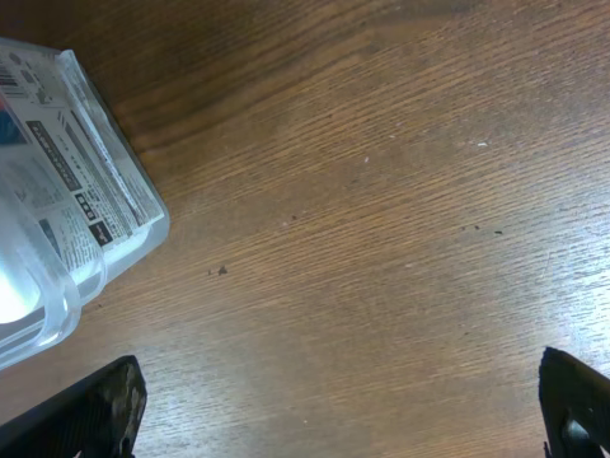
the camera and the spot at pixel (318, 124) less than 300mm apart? Yes.
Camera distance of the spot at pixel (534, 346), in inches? 8.6in.
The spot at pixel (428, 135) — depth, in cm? 19.7cm.
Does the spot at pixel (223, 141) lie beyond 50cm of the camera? No.
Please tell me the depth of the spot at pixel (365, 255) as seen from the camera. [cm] 22.2cm.
